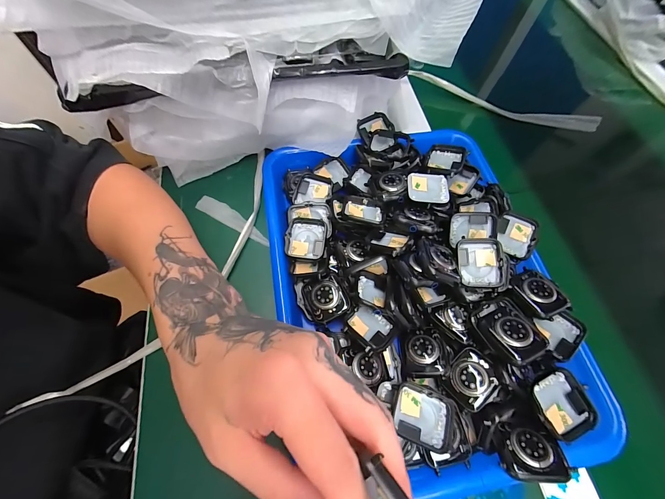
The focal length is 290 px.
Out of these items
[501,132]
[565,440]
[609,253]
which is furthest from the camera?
[609,253]

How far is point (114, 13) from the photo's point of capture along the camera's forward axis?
20.6 cm

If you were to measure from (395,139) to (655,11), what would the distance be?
1.670 feet

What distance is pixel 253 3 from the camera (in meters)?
0.220

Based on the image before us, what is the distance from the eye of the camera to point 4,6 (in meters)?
0.201

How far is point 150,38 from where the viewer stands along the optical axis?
0.235 metres

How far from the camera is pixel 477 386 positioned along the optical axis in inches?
8.85

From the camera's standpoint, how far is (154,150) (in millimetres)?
288

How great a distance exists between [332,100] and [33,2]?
8.56 inches

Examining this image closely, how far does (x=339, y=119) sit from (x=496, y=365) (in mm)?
281

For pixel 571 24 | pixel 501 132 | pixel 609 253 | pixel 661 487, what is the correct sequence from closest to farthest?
1. pixel 501 132
2. pixel 571 24
3. pixel 661 487
4. pixel 609 253

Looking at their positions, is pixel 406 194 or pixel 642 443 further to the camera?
pixel 642 443

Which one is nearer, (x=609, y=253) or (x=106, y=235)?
(x=106, y=235)

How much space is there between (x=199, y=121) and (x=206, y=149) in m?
0.036

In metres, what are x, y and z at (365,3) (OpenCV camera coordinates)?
(0.025, -0.188, 0.224)

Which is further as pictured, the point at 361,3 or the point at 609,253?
the point at 609,253

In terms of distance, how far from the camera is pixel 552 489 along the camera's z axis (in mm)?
224

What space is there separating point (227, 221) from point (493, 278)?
0.266 metres

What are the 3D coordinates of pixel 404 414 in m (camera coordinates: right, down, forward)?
(0.053, 0.122, 0.215)

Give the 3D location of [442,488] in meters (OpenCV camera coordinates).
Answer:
(0.075, 0.165, 0.201)

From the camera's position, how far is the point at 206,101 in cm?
25.9

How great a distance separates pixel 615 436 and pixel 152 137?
0.459 meters

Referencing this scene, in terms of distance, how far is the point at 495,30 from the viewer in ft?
2.288
